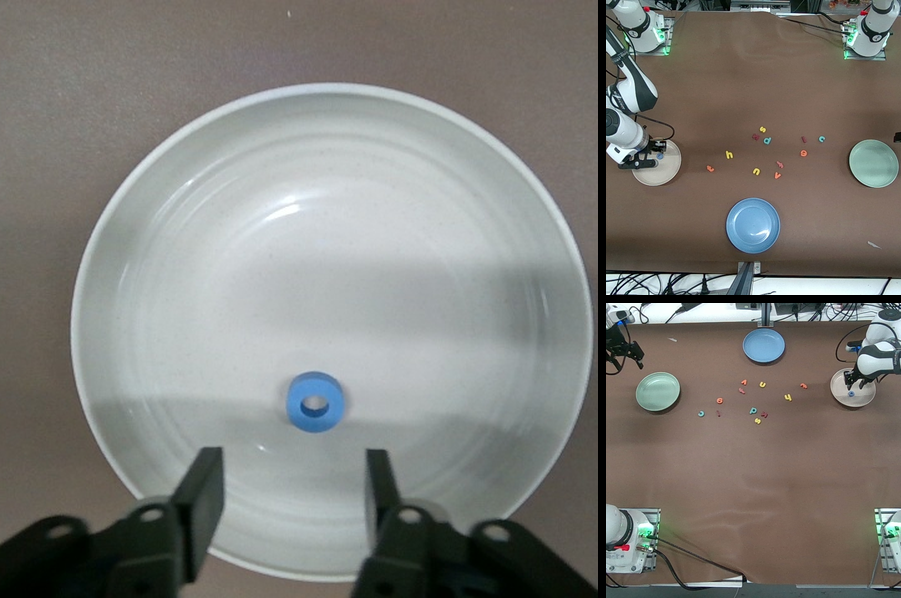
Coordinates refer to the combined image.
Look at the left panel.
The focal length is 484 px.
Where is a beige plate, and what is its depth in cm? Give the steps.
Location: (425, 224)
Edge pixels: (89, 425), (567, 227)
Apparent span = sqrt((567 - 89)**2 + (425 - 227)**2) = 517 px
Physical span ~ 19.6 cm
Distance = focal length * physical span / apparent span = 484 * 19.6 / 517 = 18.3 cm
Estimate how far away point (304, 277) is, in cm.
20.0
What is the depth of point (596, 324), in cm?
20.9
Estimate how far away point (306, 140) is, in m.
0.181
